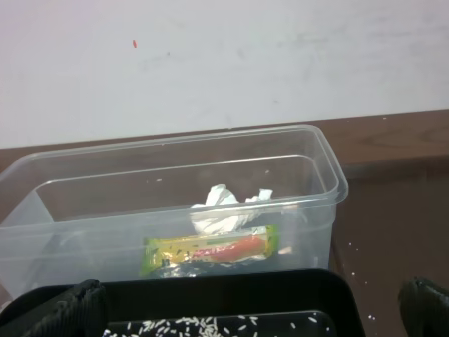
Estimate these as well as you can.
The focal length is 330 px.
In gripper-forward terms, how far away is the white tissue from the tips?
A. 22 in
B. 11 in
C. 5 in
C

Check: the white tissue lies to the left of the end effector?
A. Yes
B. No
A

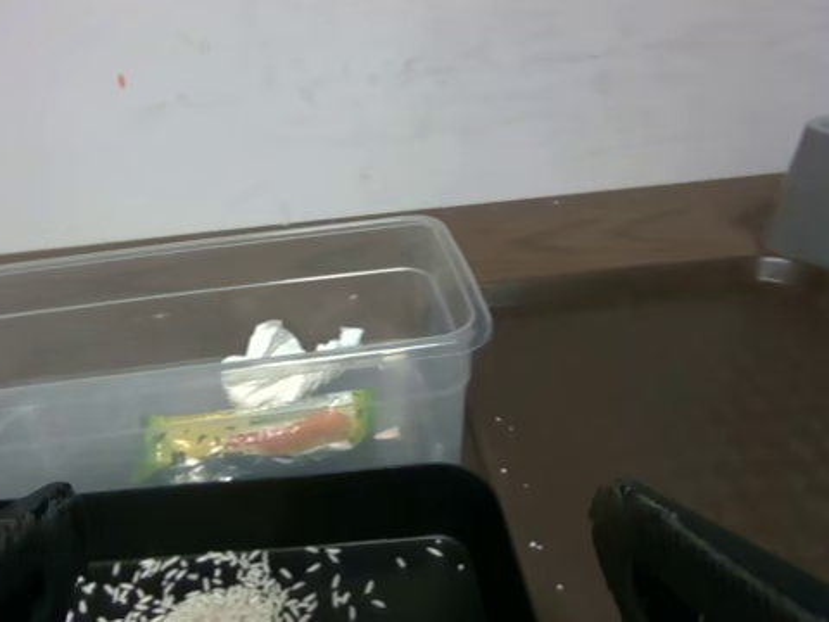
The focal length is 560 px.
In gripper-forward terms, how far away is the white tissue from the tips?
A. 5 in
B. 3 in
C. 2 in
A

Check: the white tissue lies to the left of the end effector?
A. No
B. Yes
B

